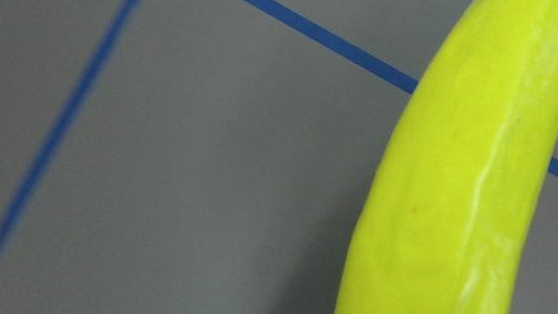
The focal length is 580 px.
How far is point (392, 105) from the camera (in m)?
0.380
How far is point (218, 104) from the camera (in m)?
0.382
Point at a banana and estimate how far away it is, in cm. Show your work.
Position in the image: (440, 233)
Endpoints: (387, 150), (537, 193)
Size in pixels = sqrt((537 - 387)^2 + (193 - 150)^2) = 156 px
Actual size: about 4.2 cm
Depth = focal length * actual size / size in pixels = 580 * 4.2 / 156 = 15.6 cm
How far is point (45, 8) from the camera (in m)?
0.390
